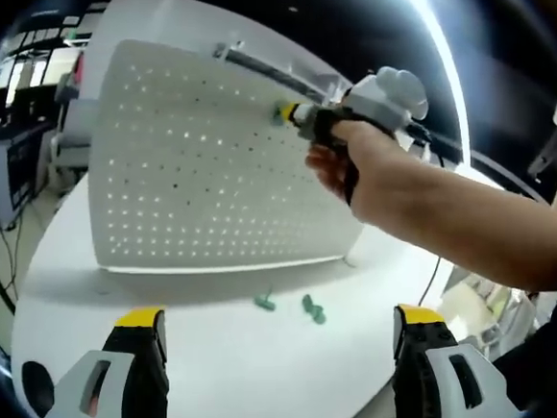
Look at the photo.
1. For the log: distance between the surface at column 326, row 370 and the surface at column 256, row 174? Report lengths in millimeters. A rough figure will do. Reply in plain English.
Estimated: 360 mm.
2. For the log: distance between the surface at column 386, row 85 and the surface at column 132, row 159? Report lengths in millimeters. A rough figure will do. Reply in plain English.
Estimated: 315 mm.
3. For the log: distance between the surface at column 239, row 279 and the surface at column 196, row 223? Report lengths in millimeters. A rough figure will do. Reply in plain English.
Estimated: 160 mm.
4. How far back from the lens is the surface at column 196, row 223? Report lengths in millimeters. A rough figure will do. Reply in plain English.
Around 327 mm.
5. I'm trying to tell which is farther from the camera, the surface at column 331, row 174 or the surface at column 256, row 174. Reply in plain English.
the surface at column 256, row 174
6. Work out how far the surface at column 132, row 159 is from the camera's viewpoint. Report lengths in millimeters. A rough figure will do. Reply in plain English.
Approximately 222 mm.
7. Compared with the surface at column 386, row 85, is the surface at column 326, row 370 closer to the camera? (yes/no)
no
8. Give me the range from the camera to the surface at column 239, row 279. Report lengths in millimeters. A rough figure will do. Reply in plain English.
About 411 mm from the camera.
